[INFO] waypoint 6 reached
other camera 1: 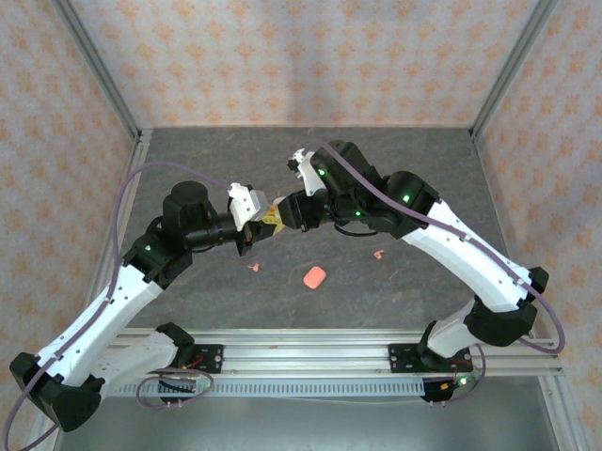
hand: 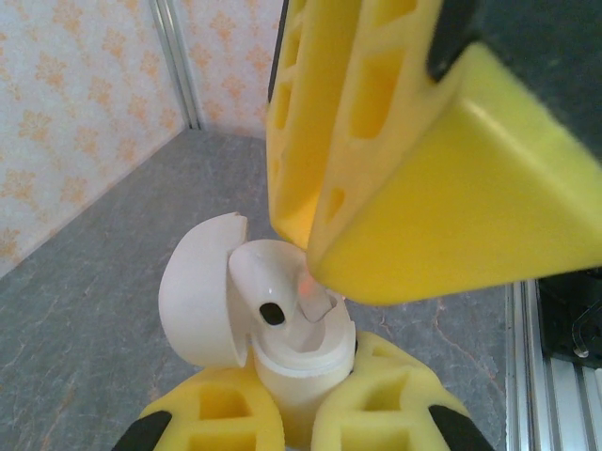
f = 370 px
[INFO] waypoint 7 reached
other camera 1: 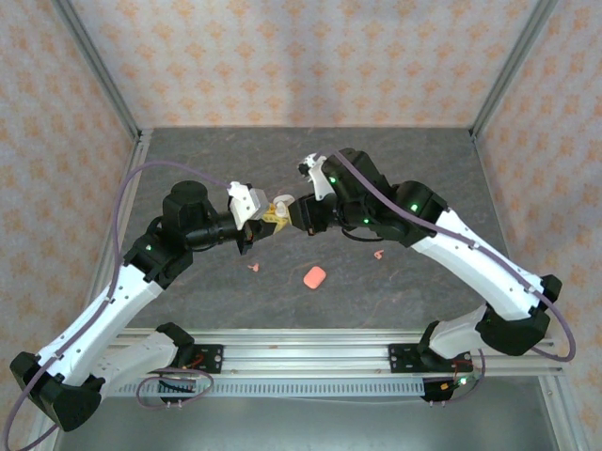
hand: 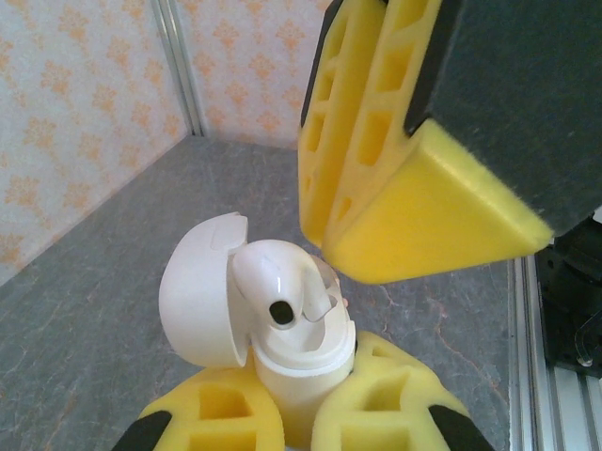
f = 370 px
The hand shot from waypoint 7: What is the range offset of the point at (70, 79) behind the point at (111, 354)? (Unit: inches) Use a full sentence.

The depth of the point at (70, 79) exceeds that of the point at (111, 354) by 6.4 inches.

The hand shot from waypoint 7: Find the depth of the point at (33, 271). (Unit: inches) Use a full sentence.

As far as I can tell, the point at (33, 271) is 22.8 inches from the camera.

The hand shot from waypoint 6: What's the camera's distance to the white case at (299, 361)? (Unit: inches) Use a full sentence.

The white case at (299, 361) appears at a camera distance of 2.6 inches.

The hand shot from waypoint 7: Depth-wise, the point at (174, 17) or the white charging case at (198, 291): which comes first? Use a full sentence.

Weighing the point at (174, 17) against the white charging case at (198, 291) for camera distance, the nearer is the white charging case at (198, 291).

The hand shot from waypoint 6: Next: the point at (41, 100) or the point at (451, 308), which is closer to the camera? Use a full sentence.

Of the point at (41, 100) and the point at (451, 308), the camera is closer to the point at (451, 308).

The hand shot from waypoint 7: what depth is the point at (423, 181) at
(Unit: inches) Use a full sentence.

Along the camera's viewing axis, the point at (423, 181) is 2.2 inches out.

